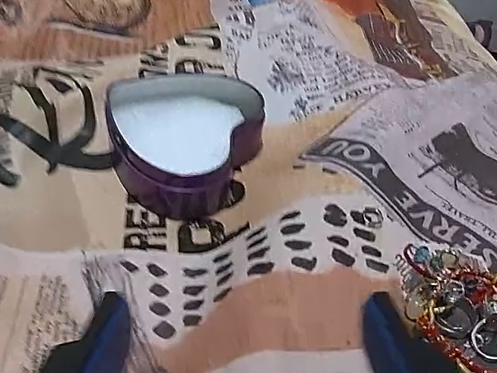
Q: gripper aperture needed for the purple heart-shaped box at (x=169, y=194) (cm)?
A: 9.5
